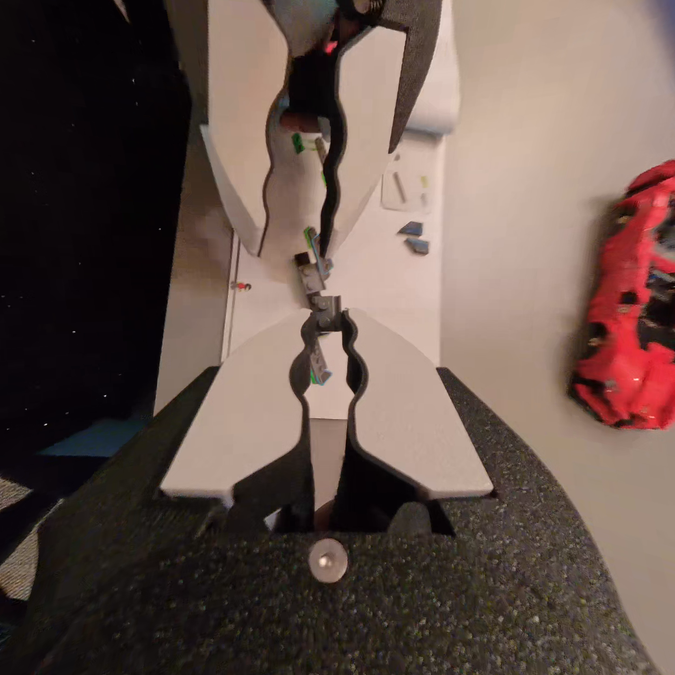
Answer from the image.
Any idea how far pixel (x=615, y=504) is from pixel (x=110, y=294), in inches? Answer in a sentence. The estimated distance from pixel (x=110, y=294) to pixel (x=615, y=504) is 13.5 in.
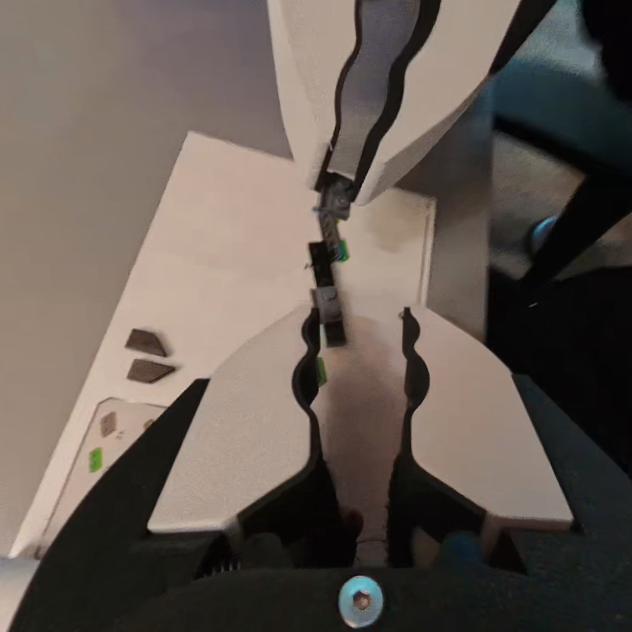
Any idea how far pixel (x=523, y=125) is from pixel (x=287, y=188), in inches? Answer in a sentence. The estimated distance from pixel (x=287, y=188) to pixel (x=523, y=125) is 8.2 in.
